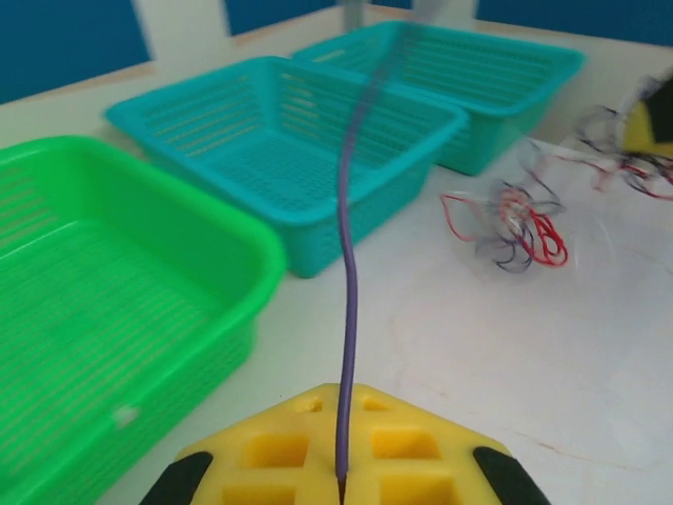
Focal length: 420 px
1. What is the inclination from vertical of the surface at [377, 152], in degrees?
10°
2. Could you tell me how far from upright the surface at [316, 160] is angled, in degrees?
89°
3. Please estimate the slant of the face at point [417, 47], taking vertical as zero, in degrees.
9°
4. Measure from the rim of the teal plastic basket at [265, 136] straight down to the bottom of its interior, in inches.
4.0 inches
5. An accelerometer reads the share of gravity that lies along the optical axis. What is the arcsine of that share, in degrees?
42°
